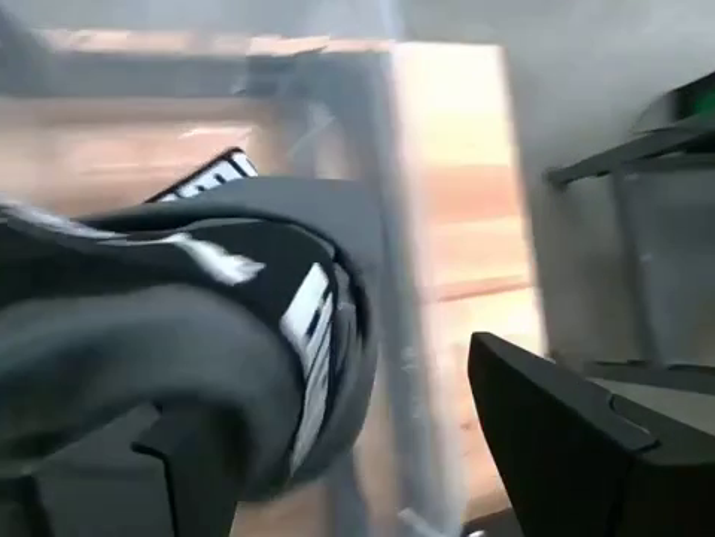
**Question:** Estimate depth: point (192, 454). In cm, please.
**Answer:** 6.4 cm

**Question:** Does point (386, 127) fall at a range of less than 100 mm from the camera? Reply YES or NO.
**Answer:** NO

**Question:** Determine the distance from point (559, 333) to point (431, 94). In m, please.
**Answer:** 1.040 m

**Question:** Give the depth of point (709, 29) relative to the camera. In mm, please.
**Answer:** 1592 mm

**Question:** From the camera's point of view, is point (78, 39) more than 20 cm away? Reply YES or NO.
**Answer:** YES

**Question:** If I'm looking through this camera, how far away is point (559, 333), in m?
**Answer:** 1.257 m

